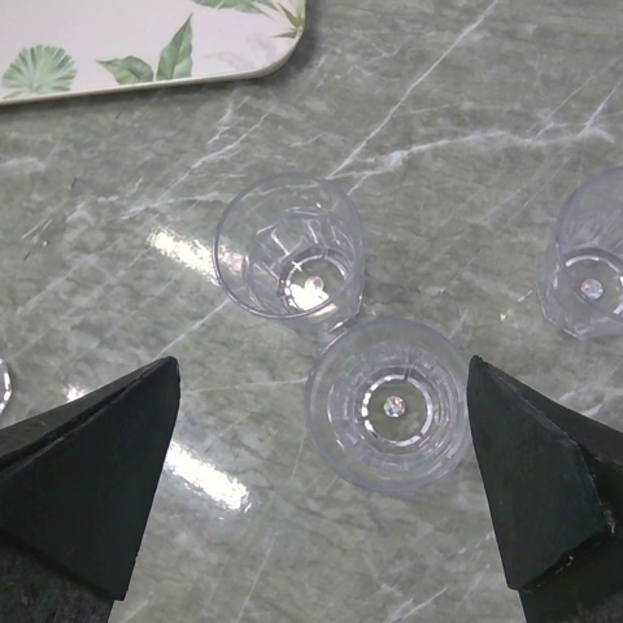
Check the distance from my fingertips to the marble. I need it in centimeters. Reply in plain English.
The distance separating the marble from the fingertips is 29.1 cm.
